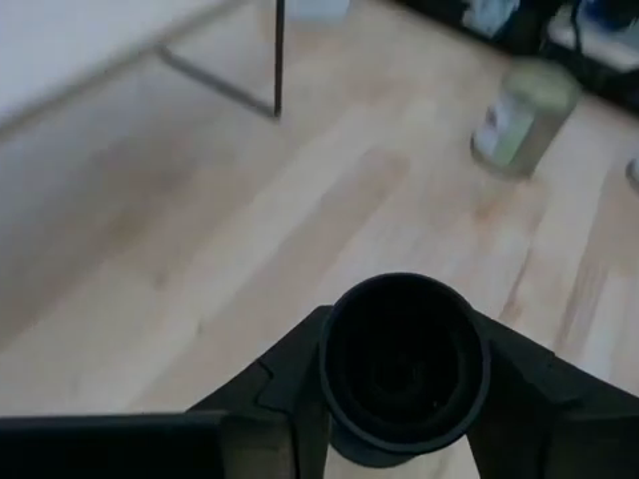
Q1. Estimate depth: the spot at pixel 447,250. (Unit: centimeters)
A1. 38.1 centimeters.

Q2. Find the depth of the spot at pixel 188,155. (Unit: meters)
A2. Looks like 0.415 meters.

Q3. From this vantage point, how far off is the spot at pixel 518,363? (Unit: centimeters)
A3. Depth: 6.9 centimeters.

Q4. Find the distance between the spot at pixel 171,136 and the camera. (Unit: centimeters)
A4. Around 42.6 centimeters.

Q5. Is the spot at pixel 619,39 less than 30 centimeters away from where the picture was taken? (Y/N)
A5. N

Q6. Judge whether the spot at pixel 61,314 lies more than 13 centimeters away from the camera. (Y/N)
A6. Y

